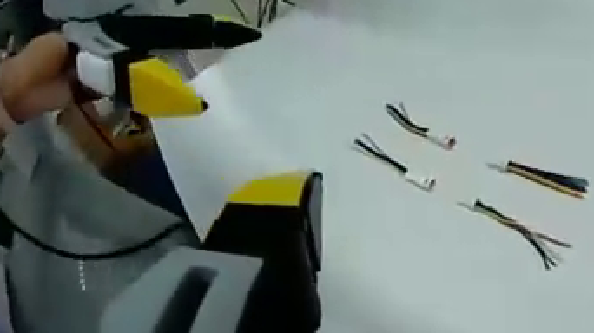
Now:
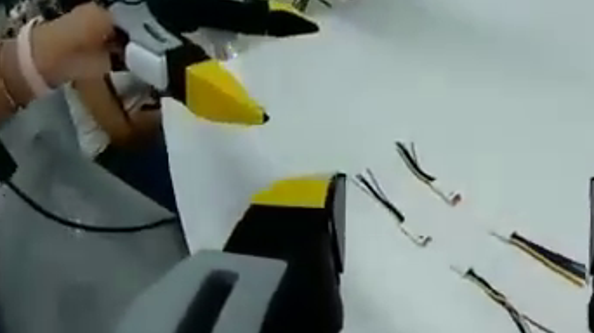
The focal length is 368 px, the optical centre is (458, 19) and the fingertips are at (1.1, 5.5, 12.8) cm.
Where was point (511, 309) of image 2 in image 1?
[523, 230]
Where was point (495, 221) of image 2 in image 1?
[491, 154]
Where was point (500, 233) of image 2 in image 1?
[498, 164]
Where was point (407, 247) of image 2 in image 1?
[413, 192]
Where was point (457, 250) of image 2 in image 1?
[461, 187]
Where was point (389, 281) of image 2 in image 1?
[403, 226]
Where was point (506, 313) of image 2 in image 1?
[519, 234]
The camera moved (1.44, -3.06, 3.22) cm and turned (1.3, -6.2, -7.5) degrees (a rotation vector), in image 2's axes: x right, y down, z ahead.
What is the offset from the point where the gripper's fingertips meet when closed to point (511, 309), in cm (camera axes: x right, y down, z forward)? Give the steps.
Same point in image 1: (523, 230)
Lens distortion: too large to triangulate
Depth by eye ≈ 18.5 cm
Right of the camera ≈ 3.5 cm
Down from the camera ≈ 19.2 cm
Offset = (right, down, depth) − fingertips = (3.5, 19.2, 18.5) − (1.1, 5.5, 12.8) = (2.4, 13.7, 5.7) cm
Between the fingers? no
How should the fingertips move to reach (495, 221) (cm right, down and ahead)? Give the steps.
Same point in image 1: (491, 154)
Lens distortion: too large to triangulate
Depth by eye ≈ 25.3 cm
Right of the camera ≈ 2.9 cm
Down from the camera ≈ 15.7 cm
Offset = (right, down, depth) − fingertips = (2.9, 15.7, 25.3) − (1.1, 5.5, 12.8) = (1.8, 10.2, 12.5) cm
Between the fingers? no
